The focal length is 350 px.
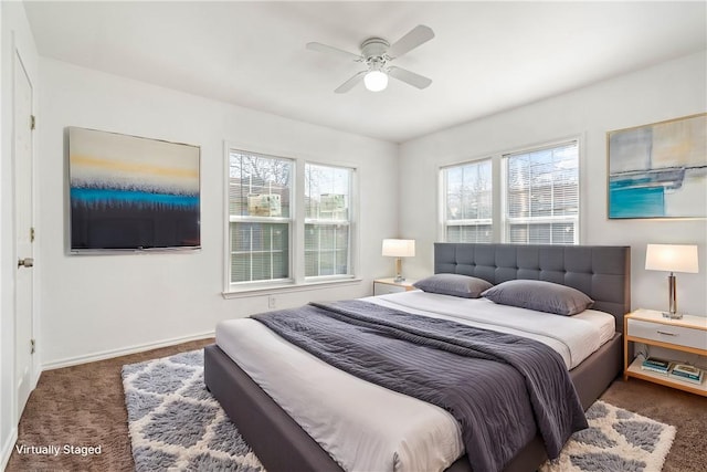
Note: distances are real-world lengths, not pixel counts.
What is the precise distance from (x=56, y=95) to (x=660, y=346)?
17.3 feet

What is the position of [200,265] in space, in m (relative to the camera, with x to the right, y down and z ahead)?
(-1.62, 0.32, 3.65)

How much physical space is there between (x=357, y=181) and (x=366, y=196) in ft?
0.82

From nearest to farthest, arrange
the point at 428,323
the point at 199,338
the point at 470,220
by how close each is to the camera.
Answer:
1. the point at 428,323
2. the point at 199,338
3. the point at 470,220

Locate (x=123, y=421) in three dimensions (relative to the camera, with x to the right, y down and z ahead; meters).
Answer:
(-1.41, 1.14, 2.12)

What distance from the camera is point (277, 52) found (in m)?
2.71

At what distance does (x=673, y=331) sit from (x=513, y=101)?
8.17 feet

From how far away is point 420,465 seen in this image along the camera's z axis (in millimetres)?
1146

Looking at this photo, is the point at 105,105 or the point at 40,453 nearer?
the point at 40,453

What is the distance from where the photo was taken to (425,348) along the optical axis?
190 cm

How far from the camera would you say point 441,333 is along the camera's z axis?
7.15ft

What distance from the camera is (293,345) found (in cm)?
205

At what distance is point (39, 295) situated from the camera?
2.81m

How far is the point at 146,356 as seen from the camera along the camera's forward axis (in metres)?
3.18

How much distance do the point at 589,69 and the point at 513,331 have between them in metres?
2.35

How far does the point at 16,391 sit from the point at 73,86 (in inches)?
95.7

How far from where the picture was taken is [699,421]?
7.00ft

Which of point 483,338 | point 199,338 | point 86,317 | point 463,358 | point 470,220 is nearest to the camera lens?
point 463,358

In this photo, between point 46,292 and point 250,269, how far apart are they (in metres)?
1.81

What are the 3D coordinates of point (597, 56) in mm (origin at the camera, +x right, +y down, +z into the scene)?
(1939, -1425, 2748)

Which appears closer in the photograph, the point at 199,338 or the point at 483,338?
the point at 483,338

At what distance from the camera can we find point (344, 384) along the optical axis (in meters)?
1.51

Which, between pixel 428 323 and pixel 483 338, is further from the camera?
pixel 428 323
